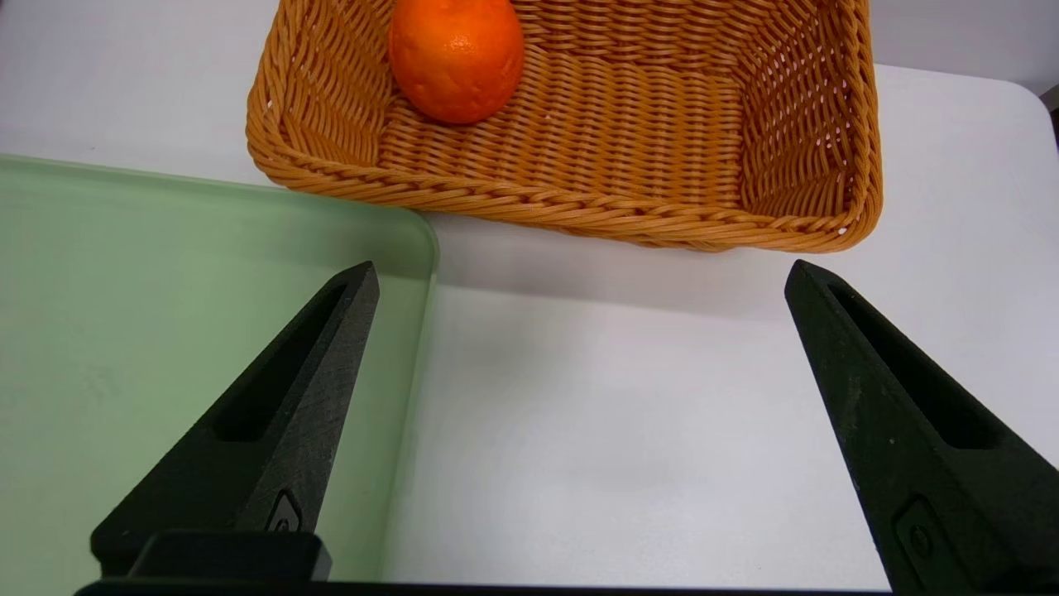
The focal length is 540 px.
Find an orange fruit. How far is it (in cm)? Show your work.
Pixel: (457, 44)
Endpoints: (390, 62), (523, 62)
Span in the image = 523 - 390 = 133 px
True span ≈ 7.1 cm
Distance from the camera = focal length × true span / span in the image = 540 × 7.1 / 133 = 28.8 cm
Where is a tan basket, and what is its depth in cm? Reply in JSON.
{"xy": [682, 135], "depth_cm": 34.0}
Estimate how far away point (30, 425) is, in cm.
27.6
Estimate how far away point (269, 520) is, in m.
0.069
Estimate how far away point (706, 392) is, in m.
0.309
